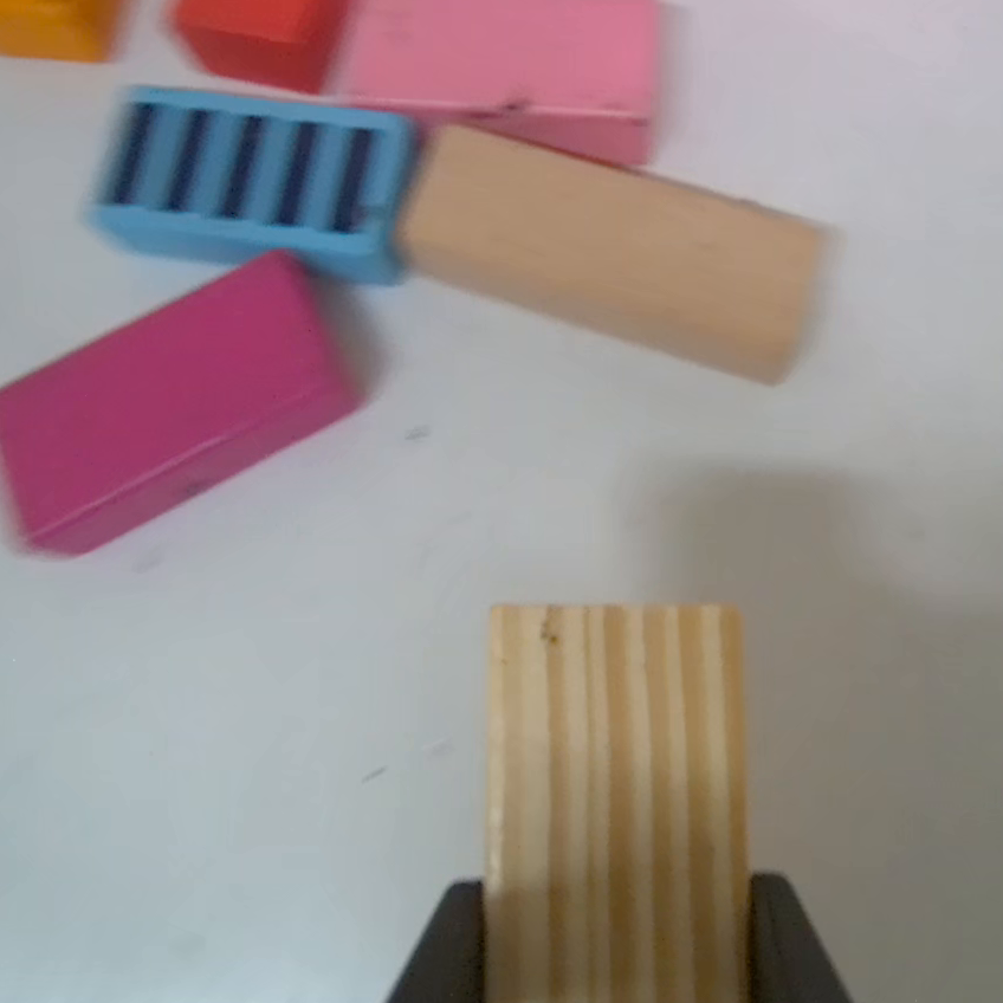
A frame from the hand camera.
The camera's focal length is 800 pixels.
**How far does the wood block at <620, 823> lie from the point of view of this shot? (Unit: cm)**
Approx. 8.3 cm

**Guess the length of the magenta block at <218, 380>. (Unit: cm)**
Approx. 5.9 cm

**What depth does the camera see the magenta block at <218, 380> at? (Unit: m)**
Approx. 0.139 m

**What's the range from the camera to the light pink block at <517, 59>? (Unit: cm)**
Approx. 15.4 cm

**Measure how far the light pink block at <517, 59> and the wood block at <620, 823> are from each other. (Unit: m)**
Approx. 0.132 m

